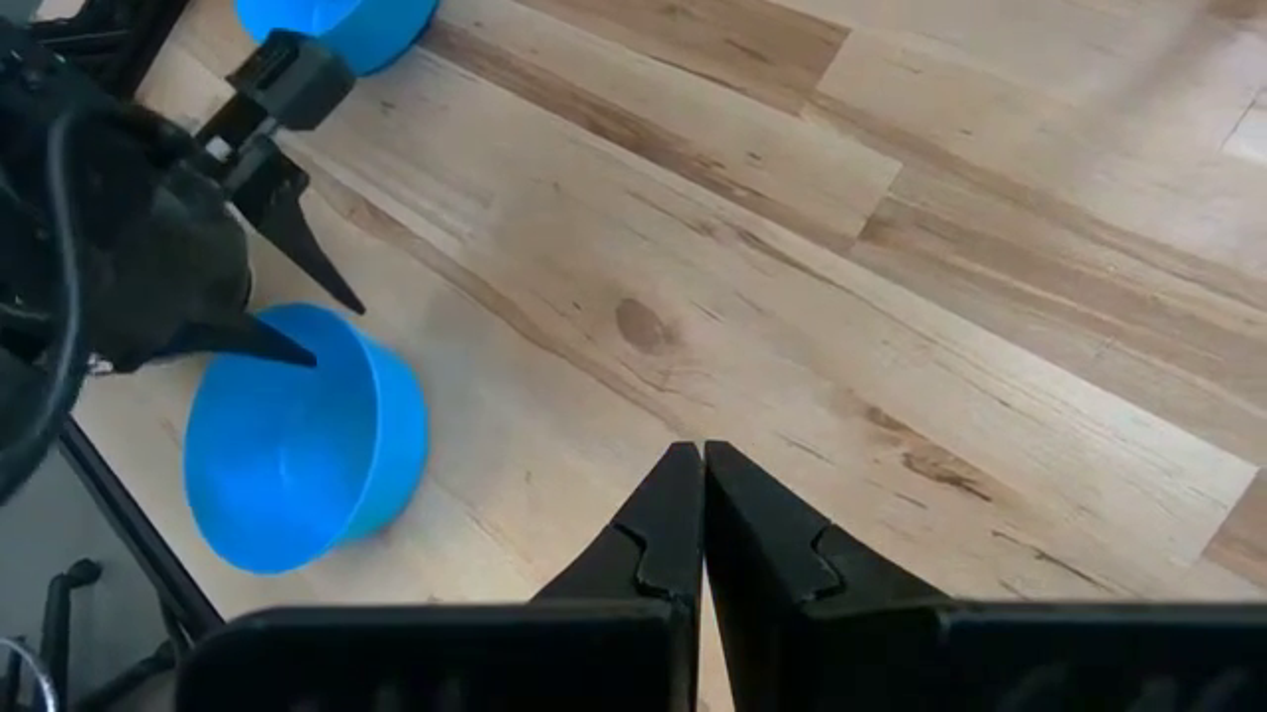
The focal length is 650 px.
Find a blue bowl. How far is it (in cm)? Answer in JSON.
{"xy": [305, 436], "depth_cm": 33.9}
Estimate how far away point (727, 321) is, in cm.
26.8
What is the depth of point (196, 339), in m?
0.257
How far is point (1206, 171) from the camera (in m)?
0.215
